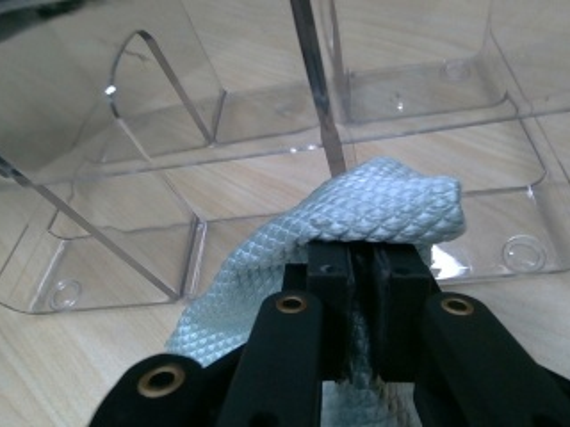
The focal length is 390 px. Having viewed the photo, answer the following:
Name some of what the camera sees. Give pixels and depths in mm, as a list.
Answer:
- pale blue cloth (364, 214): 86 mm

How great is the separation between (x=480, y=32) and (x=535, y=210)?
145mm

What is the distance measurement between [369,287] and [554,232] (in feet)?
0.365

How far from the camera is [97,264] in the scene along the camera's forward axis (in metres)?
0.200

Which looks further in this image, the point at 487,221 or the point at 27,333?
the point at 27,333

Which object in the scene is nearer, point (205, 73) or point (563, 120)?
point (563, 120)

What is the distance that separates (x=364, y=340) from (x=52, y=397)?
0.470 ft

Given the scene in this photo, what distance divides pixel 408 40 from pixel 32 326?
0.271 metres

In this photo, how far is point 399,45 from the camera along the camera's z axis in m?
0.254

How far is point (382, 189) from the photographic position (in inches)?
3.53

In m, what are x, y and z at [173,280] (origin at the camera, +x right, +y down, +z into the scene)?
(-0.051, 0.031, 0.182)

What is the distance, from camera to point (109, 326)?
0.575 ft

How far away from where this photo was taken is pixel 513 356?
0.053 metres

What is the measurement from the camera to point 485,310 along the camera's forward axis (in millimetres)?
65

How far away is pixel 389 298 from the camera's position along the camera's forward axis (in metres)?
0.072

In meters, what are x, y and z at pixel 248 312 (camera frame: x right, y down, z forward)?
(-0.010, 0.028, 0.110)

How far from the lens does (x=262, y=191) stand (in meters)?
0.203

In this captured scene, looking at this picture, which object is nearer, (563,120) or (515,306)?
(515,306)
